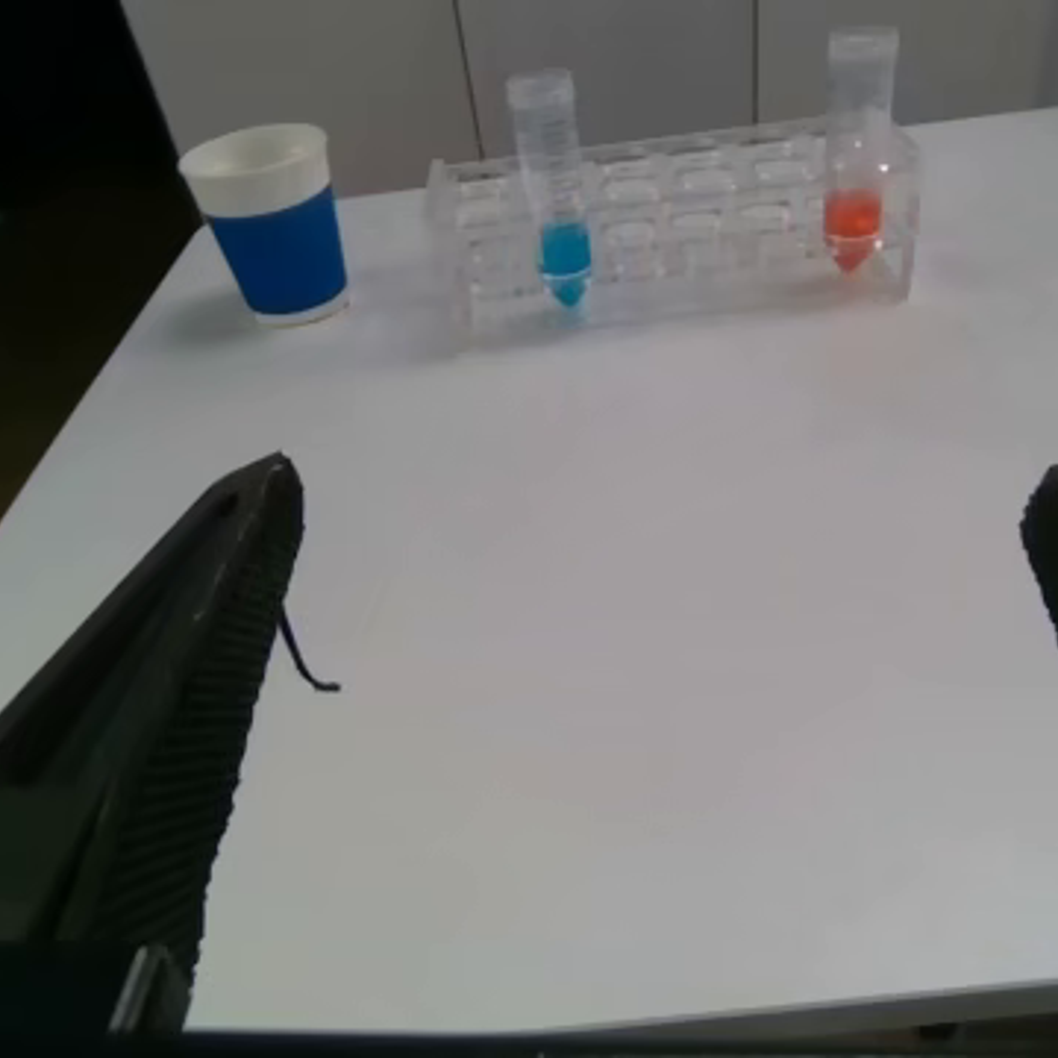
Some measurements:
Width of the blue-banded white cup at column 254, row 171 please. 6.2 centimetres.
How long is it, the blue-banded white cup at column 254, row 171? 10.6 centimetres.
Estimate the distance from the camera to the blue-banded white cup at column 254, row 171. 47.3 centimetres.
